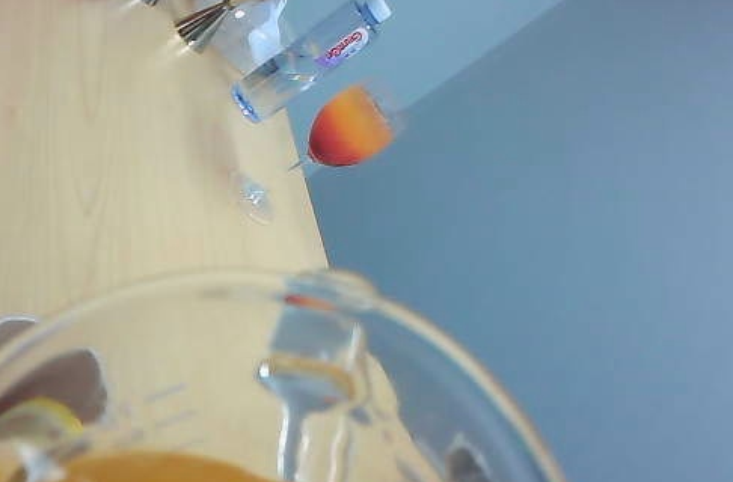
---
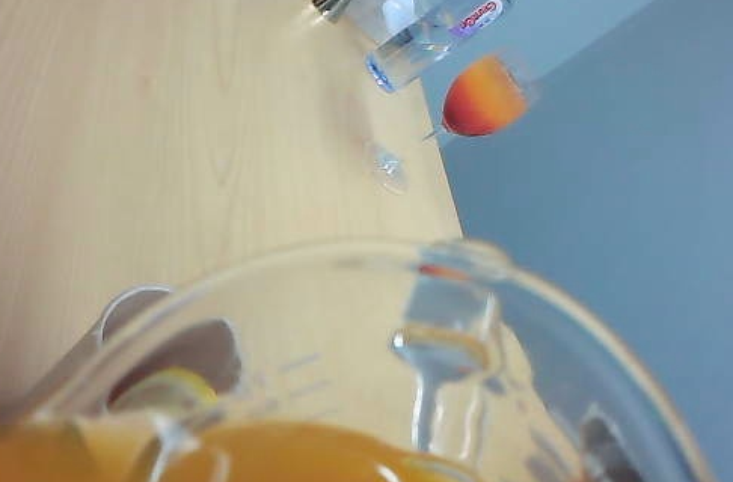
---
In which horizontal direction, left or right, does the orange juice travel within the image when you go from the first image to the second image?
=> right
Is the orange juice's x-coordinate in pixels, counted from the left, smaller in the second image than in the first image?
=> no
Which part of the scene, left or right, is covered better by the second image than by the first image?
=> left
